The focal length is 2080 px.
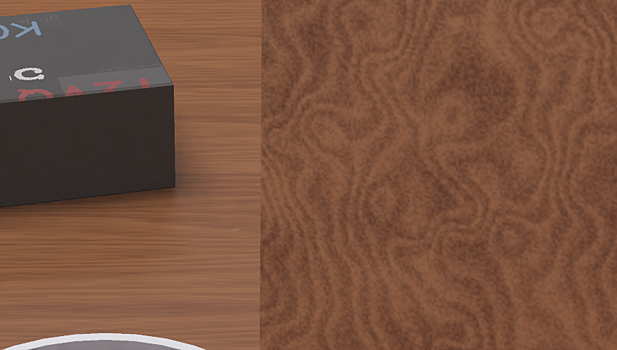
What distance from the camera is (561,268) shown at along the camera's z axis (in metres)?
0.329

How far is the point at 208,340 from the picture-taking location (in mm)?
643

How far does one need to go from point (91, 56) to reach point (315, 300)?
15.30 inches

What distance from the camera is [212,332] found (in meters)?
0.648

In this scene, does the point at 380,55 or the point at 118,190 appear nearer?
the point at 380,55

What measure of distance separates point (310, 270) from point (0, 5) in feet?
1.790

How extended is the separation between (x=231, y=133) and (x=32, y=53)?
83 millimetres

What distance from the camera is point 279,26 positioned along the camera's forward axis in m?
0.338

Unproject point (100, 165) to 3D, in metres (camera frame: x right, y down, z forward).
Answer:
(-0.072, -0.003, 0.720)

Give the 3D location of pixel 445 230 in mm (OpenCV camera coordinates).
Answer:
(22, 9, 337)

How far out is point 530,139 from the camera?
0.322 m

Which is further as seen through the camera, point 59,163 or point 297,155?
point 59,163

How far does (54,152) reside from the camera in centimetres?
71.3

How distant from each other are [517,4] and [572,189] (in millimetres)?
31

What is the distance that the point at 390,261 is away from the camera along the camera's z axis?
1.133ft

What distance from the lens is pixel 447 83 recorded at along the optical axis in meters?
0.326

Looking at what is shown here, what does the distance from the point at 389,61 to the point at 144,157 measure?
400 mm

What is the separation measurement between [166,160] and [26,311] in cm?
9.4

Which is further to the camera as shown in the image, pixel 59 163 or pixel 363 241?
pixel 59 163

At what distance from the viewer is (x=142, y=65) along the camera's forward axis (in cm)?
72.6

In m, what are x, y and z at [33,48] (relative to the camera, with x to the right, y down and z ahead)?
(-0.098, -0.045, 0.738)
